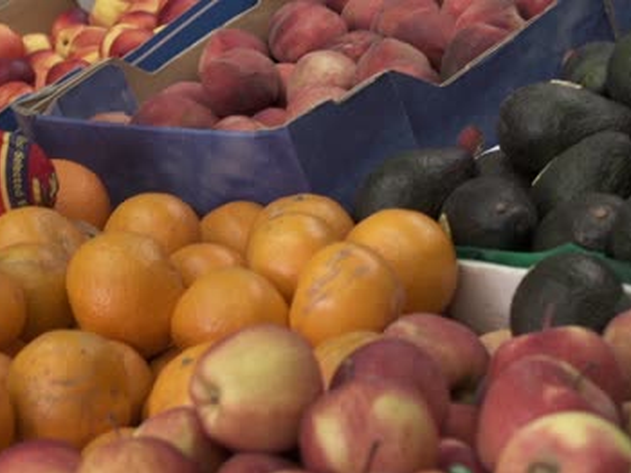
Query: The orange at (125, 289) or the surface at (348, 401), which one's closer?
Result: The surface at (348, 401).
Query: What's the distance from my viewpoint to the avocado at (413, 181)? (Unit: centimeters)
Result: 109.4 centimetres.
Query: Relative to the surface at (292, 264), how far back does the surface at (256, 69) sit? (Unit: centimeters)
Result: 36.6 centimetres.
